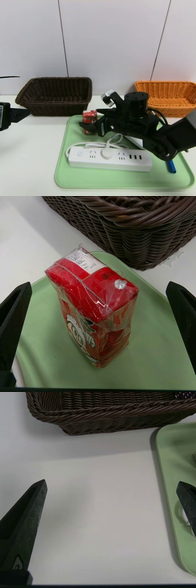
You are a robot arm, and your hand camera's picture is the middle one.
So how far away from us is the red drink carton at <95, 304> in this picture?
84 millimetres
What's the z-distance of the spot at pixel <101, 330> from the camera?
90 millimetres
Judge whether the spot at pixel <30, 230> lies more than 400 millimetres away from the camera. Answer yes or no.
no
